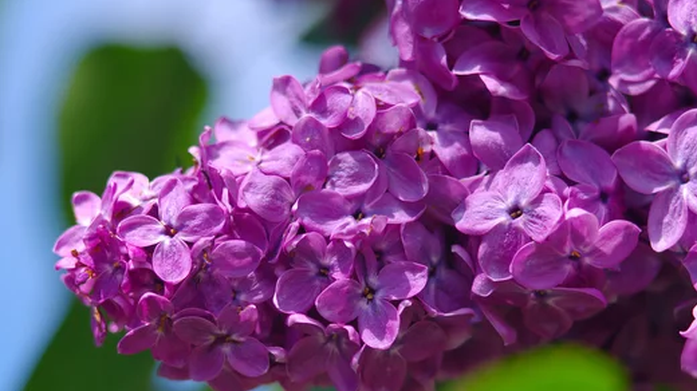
Work out how far the magenta petal at pixel (x=668, y=218) is from the point at (x=544, y=74). Give it in centimeters. Return JSON.
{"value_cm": 3.3}
How far off is the individual lilac floret at pixel (x=510, y=212) from the point at (x=552, y=130) in centimeters? Return JSON.
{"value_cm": 2.0}
Estimate depth: the magenta petal at pixel (x=668, y=218). Give it in centimeters. Return JSON.
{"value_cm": 28.4}
Give me the range from the camera to the individual lilac floret at pixel (x=510, y=212). Give it in centimeters. Return JSON.
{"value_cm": 28.4}
